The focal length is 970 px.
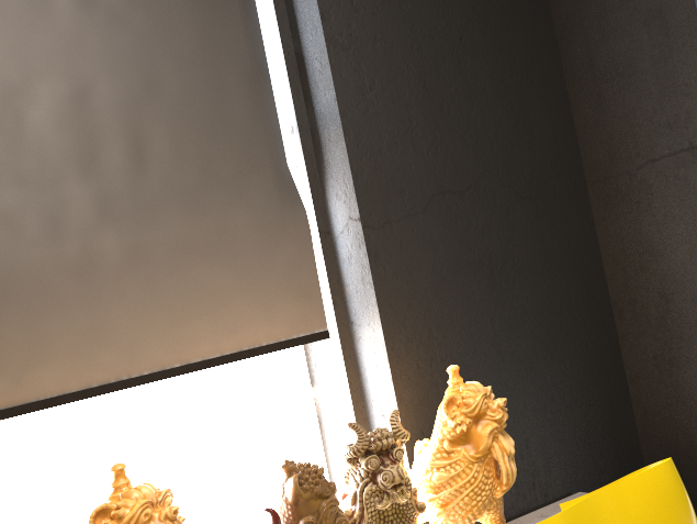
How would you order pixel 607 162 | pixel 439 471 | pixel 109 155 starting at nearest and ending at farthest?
pixel 439 471 < pixel 109 155 < pixel 607 162

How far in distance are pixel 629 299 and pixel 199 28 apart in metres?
1.96

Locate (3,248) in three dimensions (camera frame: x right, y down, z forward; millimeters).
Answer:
(-1031, -41, 2937)

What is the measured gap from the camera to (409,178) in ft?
11.4

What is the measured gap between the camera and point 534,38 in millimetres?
3854

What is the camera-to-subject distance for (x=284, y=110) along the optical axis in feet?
11.7

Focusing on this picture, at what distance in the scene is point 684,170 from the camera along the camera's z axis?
11.5ft

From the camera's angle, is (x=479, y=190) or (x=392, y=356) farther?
(x=479, y=190)

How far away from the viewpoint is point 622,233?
3.81m

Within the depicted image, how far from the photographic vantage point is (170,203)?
3224mm

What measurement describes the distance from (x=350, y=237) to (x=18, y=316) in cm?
113

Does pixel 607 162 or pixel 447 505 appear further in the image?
pixel 607 162

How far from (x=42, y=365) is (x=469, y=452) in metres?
1.31

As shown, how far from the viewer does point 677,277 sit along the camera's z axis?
3618mm

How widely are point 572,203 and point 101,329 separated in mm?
1904

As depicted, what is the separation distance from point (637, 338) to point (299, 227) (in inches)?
56.7

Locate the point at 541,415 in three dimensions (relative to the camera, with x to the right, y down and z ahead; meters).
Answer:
(0.73, 0.58, 3.67)

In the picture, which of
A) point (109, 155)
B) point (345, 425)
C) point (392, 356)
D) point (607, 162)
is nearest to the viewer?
point (109, 155)

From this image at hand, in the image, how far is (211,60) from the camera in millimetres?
3356

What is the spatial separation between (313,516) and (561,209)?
177 centimetres

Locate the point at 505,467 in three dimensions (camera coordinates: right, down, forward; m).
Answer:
(0.47, 0.61, 2.92)

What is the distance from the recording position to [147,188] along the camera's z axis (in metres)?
3.19

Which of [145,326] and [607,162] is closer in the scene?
[145,326]
